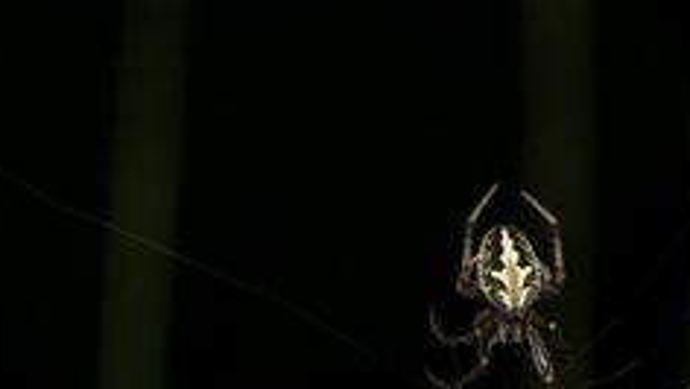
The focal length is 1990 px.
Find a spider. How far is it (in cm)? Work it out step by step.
Position in the image: (504, 293)
Opposite edges: (469, 384), (527, 191)
Size in pixels = √((527 - 469)² + (384 - 191)²) = 202 px
Actual size ≈ 1.8 cm
Depth = focal length × actual size / size in pixels = 1990 × 1.8 / 202 = 17.7 cm
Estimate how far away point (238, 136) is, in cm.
16.9
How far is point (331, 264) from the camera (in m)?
0.170
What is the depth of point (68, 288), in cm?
16.0
